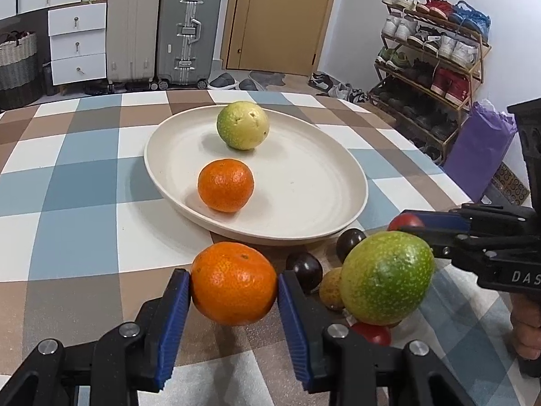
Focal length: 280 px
The width of the pale yellow-green guava is 2.1 inches.
The round orange mandarin is approximately 1.4 inches in width.
Going straight from the round orange mandarin at (233,283) to the large mottled green-yellow mango-like fruit at (387,279) covers 3.2 inches.
